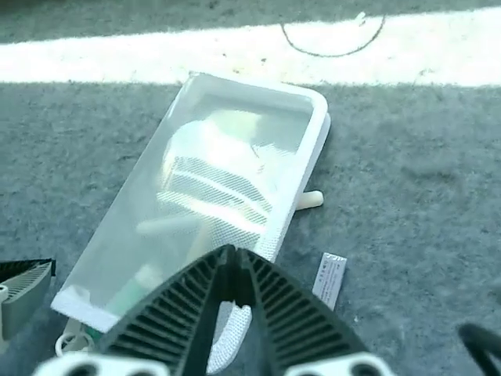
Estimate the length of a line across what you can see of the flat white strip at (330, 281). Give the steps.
Physical span ≈ 1.5 cm
Edges: (316, 277), (340, 284)
Span in pixels = √((340 - 316)² + (284 - 277)²) = 25 px
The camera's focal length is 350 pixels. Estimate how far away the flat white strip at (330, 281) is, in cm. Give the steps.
Depth = focal length × physical span / span in pixels = 350 × 1.5 / 25 = 21.0 cm
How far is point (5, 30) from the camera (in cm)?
40.5
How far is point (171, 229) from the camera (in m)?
0.27
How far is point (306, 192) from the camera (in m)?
0.26
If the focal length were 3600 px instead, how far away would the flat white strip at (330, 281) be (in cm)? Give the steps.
Depth = focal length × physical span / span in pixels = 3600 × 1.5 / 25 = 216.0 cm
